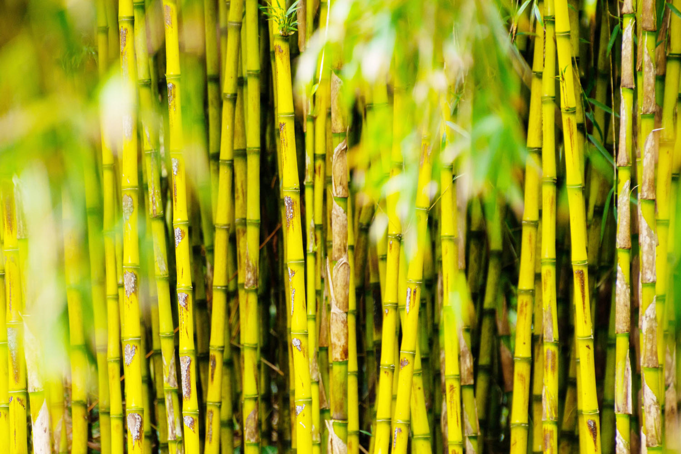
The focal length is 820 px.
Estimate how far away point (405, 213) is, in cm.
227.4
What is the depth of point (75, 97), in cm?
259.3
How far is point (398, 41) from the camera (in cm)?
228.4
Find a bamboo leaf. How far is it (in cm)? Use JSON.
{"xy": [606, 212], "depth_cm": 238.1}
